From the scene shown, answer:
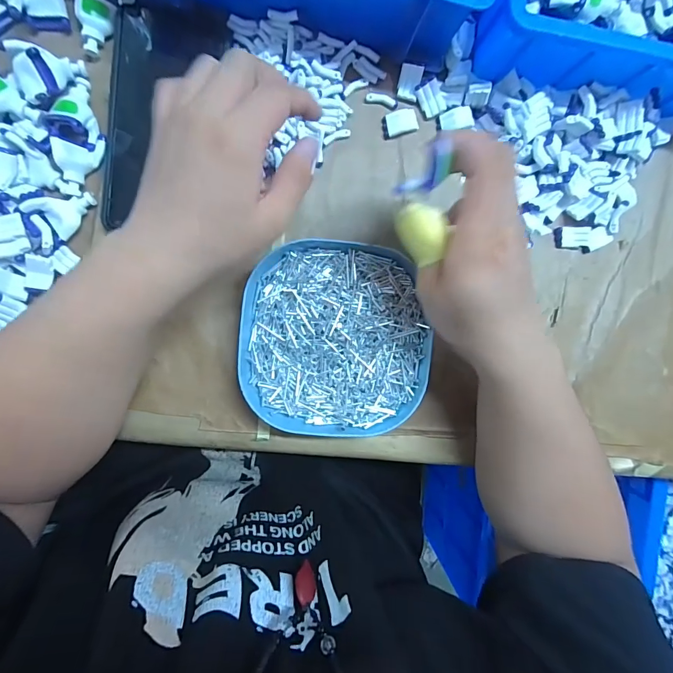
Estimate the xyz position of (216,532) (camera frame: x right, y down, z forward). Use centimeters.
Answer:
(-8.9, 14.5, 28.0)

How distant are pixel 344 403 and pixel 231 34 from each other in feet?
0.946

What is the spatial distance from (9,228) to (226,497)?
250 millimetres

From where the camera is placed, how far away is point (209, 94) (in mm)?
198

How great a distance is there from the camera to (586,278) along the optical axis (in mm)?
333

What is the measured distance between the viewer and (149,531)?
252mm

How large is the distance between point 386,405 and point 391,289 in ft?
0.299

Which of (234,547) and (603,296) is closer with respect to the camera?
(234,547)

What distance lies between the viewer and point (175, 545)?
252mm

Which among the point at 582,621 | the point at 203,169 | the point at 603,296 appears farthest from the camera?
the point at 603,296

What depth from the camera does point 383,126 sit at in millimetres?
300

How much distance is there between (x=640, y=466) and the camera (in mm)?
357

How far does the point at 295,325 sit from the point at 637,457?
1.128 feet

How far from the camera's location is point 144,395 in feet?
0.957

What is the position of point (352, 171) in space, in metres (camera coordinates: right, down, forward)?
(0.013, -0.133, 0.304)

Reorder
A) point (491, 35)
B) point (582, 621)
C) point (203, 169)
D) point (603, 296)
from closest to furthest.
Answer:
point (203, 169), point (582, 621), point (491, 35), point (603, 296)

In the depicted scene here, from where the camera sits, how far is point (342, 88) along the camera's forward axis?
291mm

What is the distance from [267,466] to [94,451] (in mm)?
135

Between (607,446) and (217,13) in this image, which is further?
(607,446)

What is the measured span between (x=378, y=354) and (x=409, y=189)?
12.1 centimetres

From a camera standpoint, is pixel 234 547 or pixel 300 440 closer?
pixel 234 547

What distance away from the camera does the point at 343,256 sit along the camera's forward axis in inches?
11.28

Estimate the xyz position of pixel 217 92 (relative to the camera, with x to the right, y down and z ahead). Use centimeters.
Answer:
(-6.2, -12.8, 19.7)
